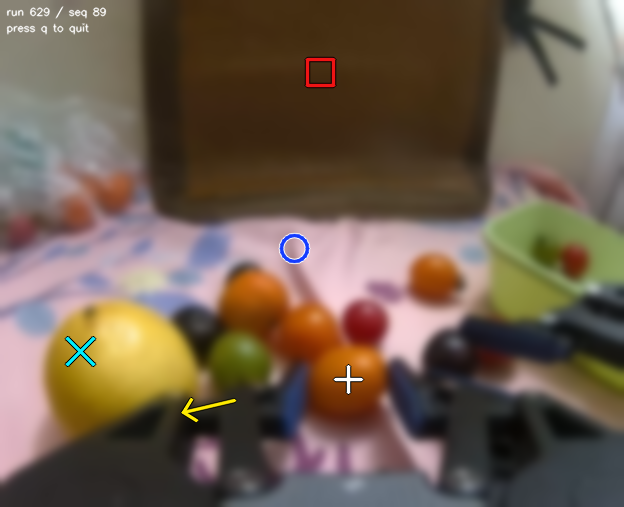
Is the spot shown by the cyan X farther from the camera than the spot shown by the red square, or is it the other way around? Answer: spot shown by the red square
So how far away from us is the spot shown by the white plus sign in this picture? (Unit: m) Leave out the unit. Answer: 0.134
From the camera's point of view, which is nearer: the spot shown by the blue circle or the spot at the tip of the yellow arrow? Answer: spot at the tip of the yellow arrow
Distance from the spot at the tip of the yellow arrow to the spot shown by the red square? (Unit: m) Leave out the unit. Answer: 0.325
